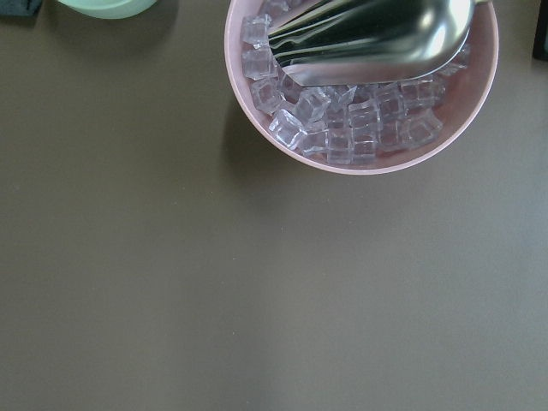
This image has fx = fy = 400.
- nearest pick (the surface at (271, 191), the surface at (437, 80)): the surface at (437, 80)
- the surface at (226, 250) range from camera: 382 mm
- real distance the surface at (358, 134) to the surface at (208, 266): 186 mm
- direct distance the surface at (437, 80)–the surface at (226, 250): 237 mm
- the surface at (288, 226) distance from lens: 381 mm
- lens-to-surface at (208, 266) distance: 382 mm
